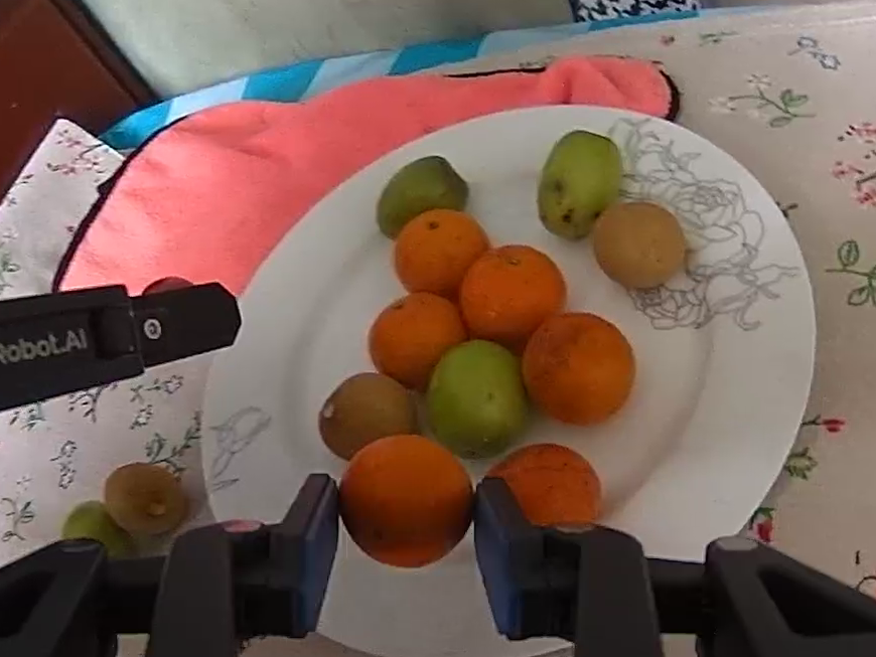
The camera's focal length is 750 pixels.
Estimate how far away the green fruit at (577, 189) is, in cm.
25.7
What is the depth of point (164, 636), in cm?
6.8
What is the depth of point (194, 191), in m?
0.34
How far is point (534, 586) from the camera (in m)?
0.09
